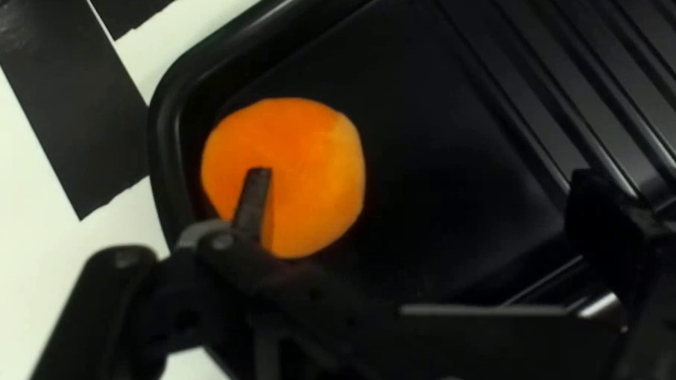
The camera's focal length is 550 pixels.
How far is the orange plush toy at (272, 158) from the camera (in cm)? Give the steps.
Physical size ≈ 5.7 cm
Endpoints: (220, 121), (356, 218)
Size in pixels = √((356 - 220)² + (218 - 121)²) = 167 px
Distance = focal length · physical size / size in pixels = 550 · 5.7 / 167 = 18.8 cm
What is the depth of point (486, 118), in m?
0.206
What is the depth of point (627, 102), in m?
0.198
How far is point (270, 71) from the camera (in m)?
0.221
